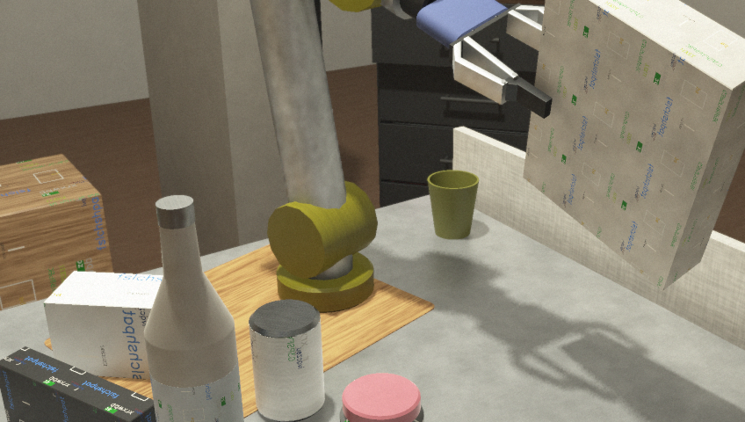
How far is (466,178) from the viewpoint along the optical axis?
136.9 cm

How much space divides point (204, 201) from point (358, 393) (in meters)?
1.709

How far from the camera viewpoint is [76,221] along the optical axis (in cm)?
221.1

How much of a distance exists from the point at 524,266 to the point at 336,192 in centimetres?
30.7

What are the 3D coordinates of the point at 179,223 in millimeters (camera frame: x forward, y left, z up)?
(720, 153, -10)

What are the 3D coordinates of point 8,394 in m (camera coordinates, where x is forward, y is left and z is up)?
(0.929, 0.373, -0.187)

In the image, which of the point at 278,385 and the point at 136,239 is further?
the point at 136,239

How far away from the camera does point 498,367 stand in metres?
1.039

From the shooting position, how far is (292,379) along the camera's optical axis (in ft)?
3.036

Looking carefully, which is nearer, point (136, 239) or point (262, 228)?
point (262, 228)

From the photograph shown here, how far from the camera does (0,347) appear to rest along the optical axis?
3.619 feet

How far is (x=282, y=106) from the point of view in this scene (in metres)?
1.097

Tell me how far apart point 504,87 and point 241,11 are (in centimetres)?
128.2

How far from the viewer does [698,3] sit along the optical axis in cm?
454.8

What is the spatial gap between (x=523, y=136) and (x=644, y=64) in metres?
1.570

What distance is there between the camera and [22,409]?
3.031 ft

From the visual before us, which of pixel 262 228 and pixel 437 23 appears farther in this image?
pixel 262 228
